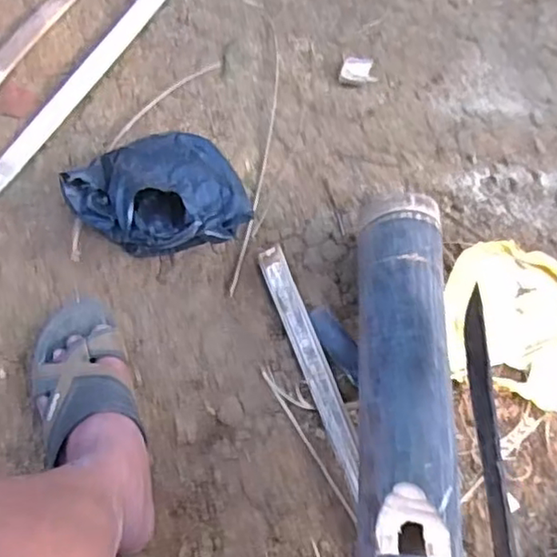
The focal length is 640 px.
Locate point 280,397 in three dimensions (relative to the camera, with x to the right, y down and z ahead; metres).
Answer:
(0.002, 0.132, 0.705)

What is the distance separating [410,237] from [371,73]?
0.306 m

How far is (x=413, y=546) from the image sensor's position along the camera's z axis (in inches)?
20.81

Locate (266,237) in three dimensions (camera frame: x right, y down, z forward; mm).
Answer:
(-15, -49, 779)

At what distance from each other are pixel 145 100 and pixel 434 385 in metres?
0.545

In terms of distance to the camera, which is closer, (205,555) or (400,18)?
(205,555)

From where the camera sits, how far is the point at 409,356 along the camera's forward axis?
0.604 m

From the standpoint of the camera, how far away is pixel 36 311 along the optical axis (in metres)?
0.738

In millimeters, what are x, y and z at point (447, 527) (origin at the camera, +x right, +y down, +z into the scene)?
(139, 206, 533)

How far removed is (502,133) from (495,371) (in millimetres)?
317

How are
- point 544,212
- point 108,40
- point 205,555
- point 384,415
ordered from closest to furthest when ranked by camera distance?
1. point 384,415
2. point 205,555
3. point 544,212
4. point 108,40

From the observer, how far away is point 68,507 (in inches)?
16.12

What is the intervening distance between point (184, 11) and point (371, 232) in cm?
46.9

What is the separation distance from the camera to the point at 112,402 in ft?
2.089

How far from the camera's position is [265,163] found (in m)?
0.822

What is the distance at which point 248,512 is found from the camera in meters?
0.667

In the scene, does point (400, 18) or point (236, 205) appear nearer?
point (236, 205)

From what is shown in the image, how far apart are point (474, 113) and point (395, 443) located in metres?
0.484

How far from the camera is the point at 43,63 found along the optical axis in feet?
2.897

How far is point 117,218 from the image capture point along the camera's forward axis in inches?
27.36

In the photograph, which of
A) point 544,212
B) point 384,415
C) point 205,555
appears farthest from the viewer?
point 544,212

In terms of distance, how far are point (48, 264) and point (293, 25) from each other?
48.3cm

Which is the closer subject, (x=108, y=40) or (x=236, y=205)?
(x=236, y=205)
